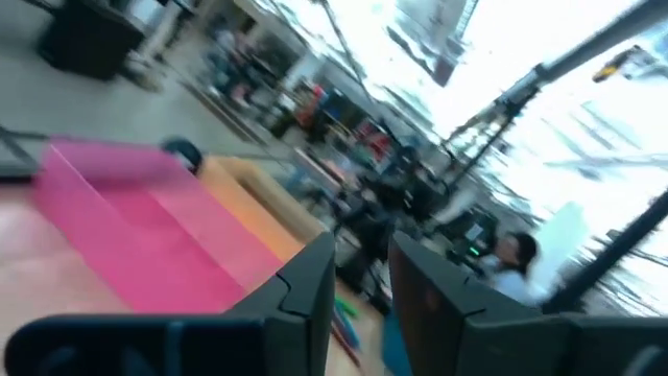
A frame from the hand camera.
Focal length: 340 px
Measured at the fingertips, my distance to the pink rectangular plastic bin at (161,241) is 41.1 centimeters.
